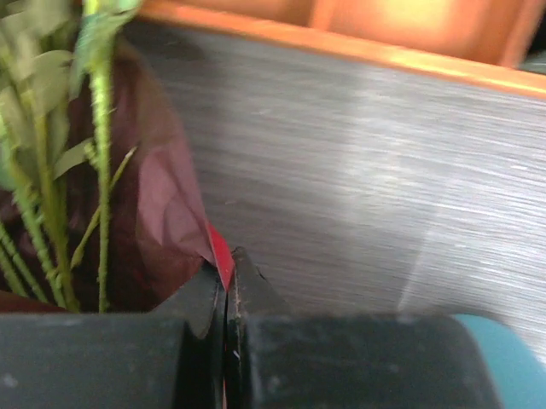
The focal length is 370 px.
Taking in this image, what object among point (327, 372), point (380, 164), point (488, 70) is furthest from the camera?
point (380, 164)

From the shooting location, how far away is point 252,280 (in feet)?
0.34

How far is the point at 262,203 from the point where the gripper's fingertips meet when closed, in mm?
101

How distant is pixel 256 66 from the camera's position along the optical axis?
0.22 metres

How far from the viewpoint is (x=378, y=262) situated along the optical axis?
0.26 metres

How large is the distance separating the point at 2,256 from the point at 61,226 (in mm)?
53

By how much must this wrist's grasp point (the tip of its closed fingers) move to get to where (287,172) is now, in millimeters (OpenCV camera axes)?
(28, -40, 91)

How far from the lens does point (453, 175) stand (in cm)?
23.8

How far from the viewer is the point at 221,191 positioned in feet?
0.80

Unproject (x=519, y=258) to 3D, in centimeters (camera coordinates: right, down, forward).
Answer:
(15.9, 3.5, 25.5)

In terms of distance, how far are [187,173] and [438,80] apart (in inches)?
6.14

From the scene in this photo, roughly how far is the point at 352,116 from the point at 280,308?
168 mm

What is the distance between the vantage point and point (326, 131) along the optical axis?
230mm

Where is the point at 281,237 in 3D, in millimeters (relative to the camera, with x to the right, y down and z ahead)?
(5, 22, 254)

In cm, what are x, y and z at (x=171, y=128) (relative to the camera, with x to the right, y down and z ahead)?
(-4.7, -3.5, 16.7)

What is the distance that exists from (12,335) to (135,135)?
0.17m

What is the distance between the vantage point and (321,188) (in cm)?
24.2

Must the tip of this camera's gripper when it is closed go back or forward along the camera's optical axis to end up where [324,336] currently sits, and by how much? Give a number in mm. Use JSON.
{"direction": "back", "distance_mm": 115}

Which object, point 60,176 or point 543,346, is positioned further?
point 543,346

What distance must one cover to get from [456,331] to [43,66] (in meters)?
0.19

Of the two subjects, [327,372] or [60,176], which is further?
[60,176]

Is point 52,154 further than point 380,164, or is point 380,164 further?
point 380,164

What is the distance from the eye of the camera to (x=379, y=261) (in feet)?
0.85

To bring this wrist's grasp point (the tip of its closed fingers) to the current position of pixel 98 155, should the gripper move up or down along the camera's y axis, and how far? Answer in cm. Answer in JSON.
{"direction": "up", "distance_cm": 4.6}

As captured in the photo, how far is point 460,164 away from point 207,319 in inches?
8.29

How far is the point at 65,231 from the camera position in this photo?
204mm

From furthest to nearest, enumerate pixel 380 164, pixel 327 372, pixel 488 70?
pixel 380 164 > pixel 488 70 > pixel 327 372
